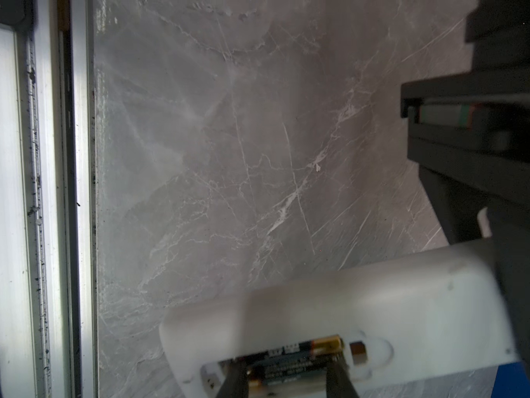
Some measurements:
Measuring distance in pixels from the image's bottom edge, which of the batteries seen at (297, 360) or the aluminium rail seen at (9, 202) is closer?
A. the aluminium rail
B. the batteries
B.
Would the camera flash's light be stronger by the time it reached the remote control seen at (372, 302) than at the aluminium rail seen at (9, 202)?
A. yes
B. no
A.
If your eyes travel down the frame, which of the aluminium rail seen at (9, 202) or the batteries seen at (297, 360) is the final one they meet?
A. the batteries
B. the aluminium rail
A.
Suppose the batteries seen at (297, 360) stays put and the aluminium rail seen at (9, 202) is blown away from it. Would the aluminium rail seen at (9, 202) drift to the right in the photo?
A. no
B. yes
A.
If every pixel's x is replaced by the image width minus x, which side of the batteries seen at (297, 360) does the aluminium rail seen at (9, 202) land on, left or right?
A. right
B. left
A.
